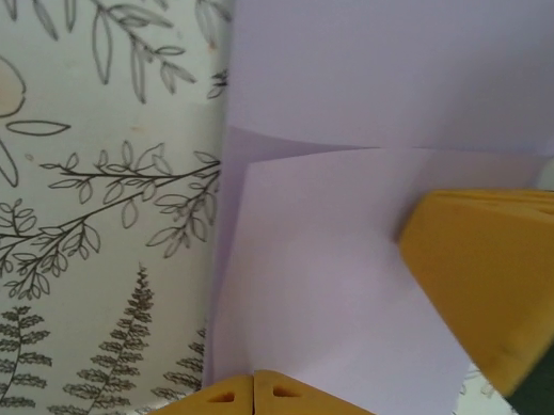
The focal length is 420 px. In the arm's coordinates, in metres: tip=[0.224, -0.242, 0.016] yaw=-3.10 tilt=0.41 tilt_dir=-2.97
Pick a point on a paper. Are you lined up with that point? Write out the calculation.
Paper: at (321, 304)
Going straight down, the gripper lands at: (237, 367)
Gap right in the image ≈ 0.023 m
Gap up in the image ≈ 0.012 m
Image right, in the arm's axes = (cos(yaw), sin(yaw)) = (cos(-3.10), sin(-3.10)) = (-0.999, -0.042)
Image up, in the arm's axes = (-sin(yaw), cos(yaw)) = (0.042, -0.999)
Move = gap right * image right + gap up * image up = 0.023 * (-0.999, -0.042) + 0.012 * (0.042, -0.999) = (-0.022, -0.013) m
Target = tip + move = (0.224, -0.242) + (-0.022, -0.013) = (0.202, -0.255) m
Length of the move = sqrt((-0.022)^2 + (-0.013)^2) = 0.026 m
Lined up (within 0.02 m)? 0.026 >= 0.02, so no
